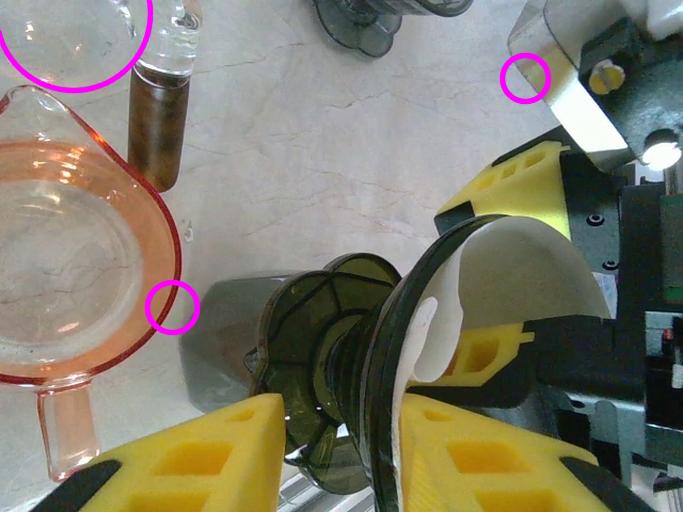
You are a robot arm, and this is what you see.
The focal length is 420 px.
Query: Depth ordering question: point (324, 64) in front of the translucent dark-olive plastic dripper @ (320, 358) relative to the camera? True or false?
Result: False.
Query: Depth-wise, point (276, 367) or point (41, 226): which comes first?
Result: Point (276, 367).
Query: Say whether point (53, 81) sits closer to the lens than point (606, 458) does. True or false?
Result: False.
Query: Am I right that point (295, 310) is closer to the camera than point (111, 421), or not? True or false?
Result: True.
